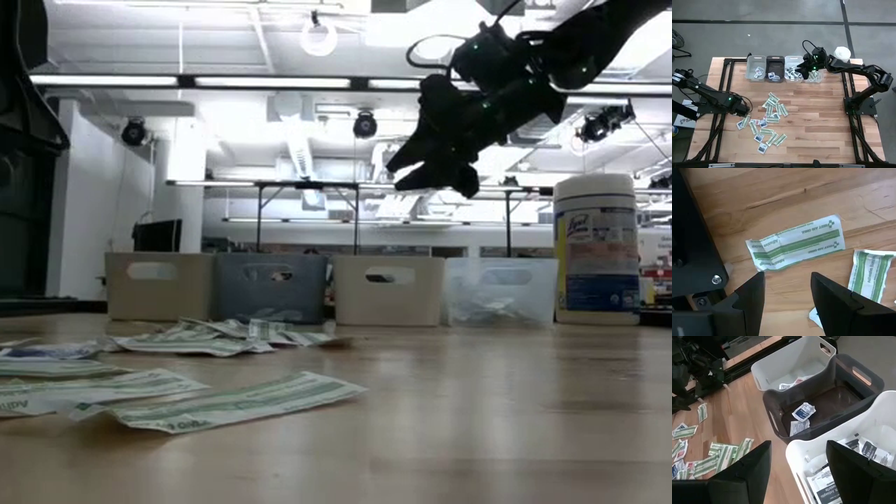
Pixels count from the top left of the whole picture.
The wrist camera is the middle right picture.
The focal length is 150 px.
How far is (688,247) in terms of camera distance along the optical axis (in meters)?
0.121

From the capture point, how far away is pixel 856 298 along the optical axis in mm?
69

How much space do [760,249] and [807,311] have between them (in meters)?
0.087

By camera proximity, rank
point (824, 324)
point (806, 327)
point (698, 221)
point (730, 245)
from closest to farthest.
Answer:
point (824, 324) → point (698, 221) → point (730, 245) → point (806, 327)

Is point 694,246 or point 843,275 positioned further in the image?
point 843,275

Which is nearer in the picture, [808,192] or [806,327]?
[808,192]

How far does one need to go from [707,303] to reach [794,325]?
0.328ft

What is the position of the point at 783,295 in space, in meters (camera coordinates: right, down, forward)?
(0.000, 0.046, 0.161)

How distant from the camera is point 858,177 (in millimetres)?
116

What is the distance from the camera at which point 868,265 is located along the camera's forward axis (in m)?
0.141

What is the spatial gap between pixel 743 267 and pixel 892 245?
0.447ft

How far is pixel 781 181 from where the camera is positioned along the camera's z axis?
0.396ft

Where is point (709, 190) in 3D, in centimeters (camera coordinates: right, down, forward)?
(-6.5, -5.3, 12.6)

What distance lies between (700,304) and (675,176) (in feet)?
0.380

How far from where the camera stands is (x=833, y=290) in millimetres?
76

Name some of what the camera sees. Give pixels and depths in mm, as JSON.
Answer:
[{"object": "green-and-white strip", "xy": [795, 241], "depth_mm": 137}]

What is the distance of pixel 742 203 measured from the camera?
0.129 m

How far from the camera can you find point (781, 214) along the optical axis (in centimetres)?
13.0
